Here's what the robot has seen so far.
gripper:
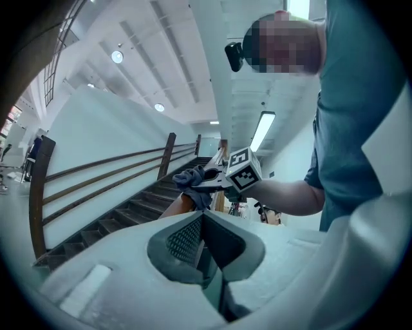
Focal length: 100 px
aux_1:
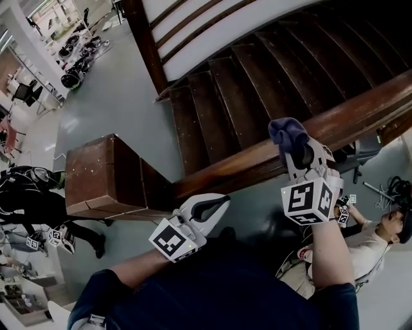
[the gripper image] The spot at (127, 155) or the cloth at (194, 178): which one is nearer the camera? The cloth at (194, 178)
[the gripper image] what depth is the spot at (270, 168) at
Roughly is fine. 238 cm
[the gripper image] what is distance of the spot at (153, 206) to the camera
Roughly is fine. 126 cm
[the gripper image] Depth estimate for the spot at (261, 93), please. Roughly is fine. 109 cm
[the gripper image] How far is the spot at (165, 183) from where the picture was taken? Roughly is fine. 192 cm
